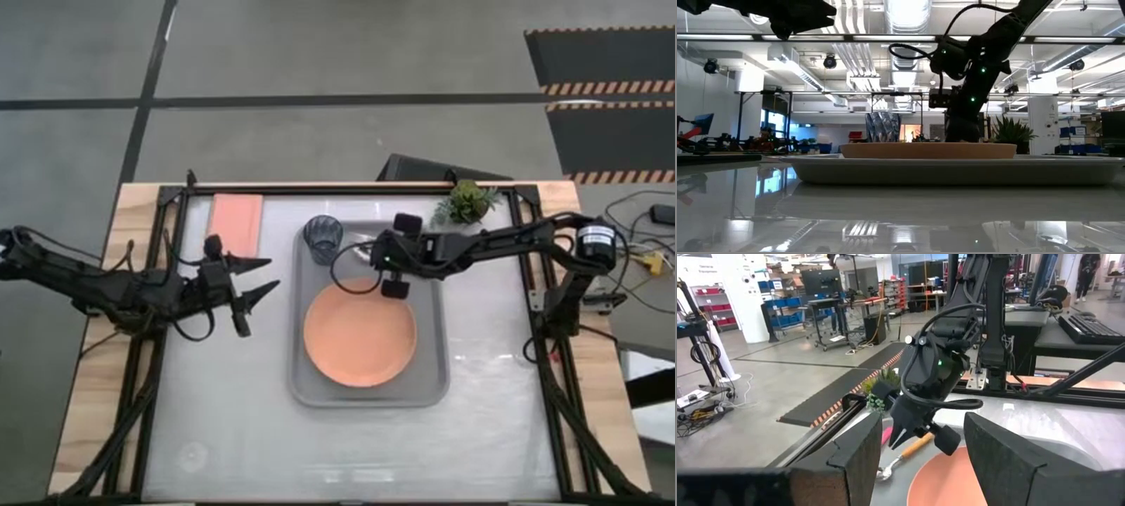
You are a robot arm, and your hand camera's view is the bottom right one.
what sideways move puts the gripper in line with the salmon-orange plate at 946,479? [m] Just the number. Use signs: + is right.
+0.07
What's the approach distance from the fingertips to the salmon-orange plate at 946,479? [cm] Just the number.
25
